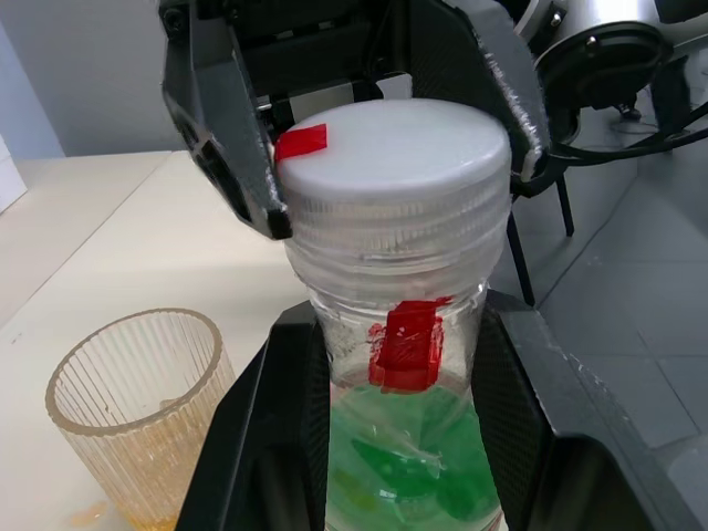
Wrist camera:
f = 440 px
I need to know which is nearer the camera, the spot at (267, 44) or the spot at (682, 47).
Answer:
the spot at (267, 44)
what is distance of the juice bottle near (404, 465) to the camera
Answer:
0.094 m
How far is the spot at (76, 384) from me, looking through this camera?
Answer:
0.186 m
